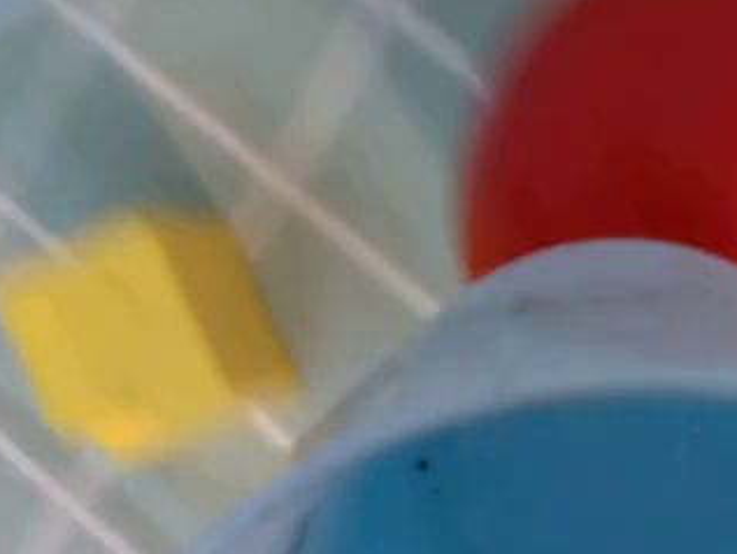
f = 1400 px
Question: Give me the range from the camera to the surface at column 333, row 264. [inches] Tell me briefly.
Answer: 12.0 in, roughly.

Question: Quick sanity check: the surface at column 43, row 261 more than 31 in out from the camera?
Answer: No

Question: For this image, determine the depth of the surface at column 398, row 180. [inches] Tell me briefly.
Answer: 11.8 in.

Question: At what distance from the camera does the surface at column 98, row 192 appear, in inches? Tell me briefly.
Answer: Looks like 12.6 in.

